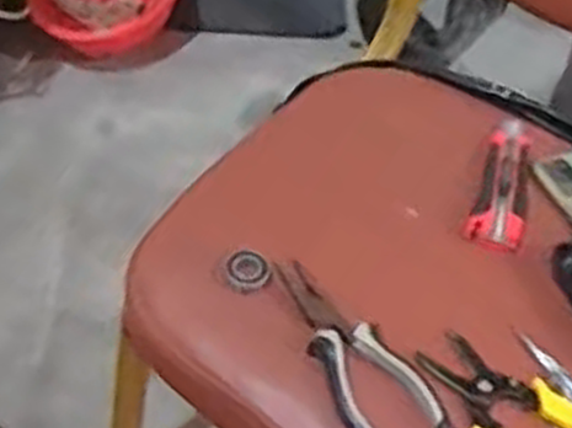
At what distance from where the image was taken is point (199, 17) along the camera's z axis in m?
1.712

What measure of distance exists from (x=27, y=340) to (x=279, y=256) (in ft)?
1.895

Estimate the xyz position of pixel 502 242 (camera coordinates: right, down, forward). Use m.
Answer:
(0.163, 0.021, 0.773)

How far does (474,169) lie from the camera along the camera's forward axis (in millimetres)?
804

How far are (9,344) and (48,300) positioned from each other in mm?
81

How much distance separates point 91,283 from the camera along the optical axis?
1.279 m

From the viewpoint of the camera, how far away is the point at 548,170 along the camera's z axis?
2.711 ft

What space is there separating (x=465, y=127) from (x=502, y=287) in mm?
148

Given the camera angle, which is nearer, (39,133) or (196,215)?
(196,215)

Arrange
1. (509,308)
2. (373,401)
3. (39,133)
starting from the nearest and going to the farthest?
(373,401)
(509,308)
(39,133)

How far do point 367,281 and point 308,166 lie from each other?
101mm

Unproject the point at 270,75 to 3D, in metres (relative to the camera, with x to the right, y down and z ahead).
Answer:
(-0.024, -0.207, 1.459)

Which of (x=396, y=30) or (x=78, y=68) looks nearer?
(x=396, y=30)

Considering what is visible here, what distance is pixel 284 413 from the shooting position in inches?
27.08

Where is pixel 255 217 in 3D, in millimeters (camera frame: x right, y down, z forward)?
(-24, 2, 750)

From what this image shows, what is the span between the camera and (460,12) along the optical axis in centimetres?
153.9

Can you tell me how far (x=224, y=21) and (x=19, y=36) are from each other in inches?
16.23

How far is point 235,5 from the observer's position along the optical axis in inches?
66.43

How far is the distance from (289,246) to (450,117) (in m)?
0.193

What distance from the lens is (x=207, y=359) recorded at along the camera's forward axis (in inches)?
27.87

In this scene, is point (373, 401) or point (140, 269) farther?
point (140, 269)

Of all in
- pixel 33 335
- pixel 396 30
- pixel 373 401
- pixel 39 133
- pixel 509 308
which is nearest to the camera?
pixel 373 401

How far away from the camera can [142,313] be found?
72.9 cm
